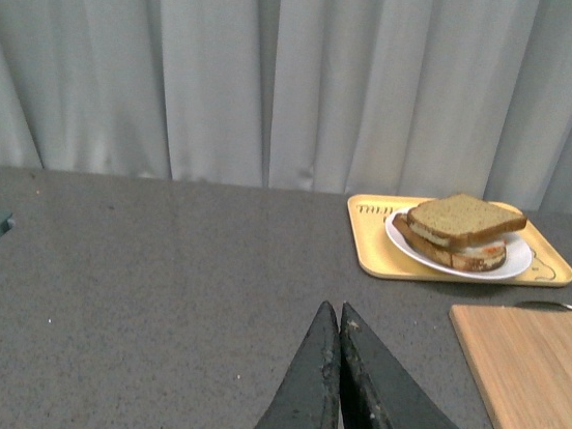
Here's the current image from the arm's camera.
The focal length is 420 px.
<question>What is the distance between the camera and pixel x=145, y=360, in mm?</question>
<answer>419 millimetres.</answer>
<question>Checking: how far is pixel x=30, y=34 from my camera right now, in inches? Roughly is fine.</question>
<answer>27 inches.</answer>
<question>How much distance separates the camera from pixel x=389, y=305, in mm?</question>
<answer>510 millimetres.</answer>
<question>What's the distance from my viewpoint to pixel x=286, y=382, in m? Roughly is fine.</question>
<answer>0.07 metres.</answer>
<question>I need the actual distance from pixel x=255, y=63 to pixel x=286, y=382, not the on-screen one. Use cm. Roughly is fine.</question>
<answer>66 centimetres.</answer>
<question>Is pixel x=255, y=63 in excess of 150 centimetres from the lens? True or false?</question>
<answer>False.</answer>
